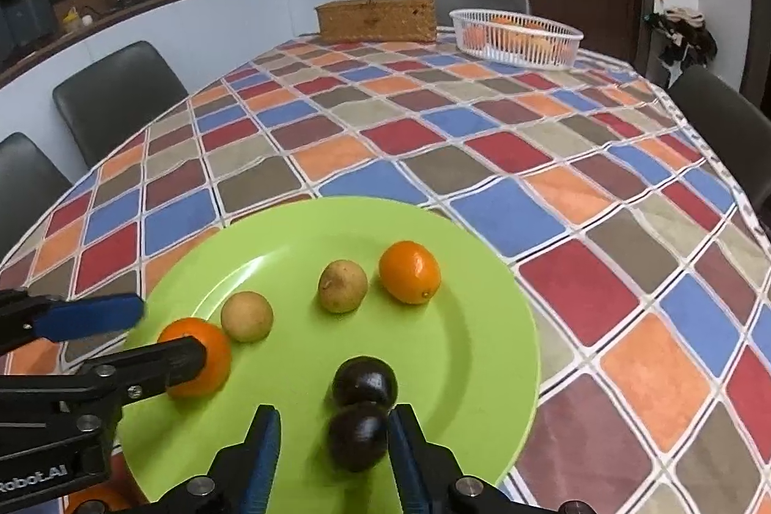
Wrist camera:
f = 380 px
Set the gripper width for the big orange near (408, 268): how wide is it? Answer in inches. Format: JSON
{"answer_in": 1.3}

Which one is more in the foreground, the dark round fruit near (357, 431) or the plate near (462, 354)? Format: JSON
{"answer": "dark round fruit"}

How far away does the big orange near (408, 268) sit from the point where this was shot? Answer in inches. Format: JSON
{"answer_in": 7.3}

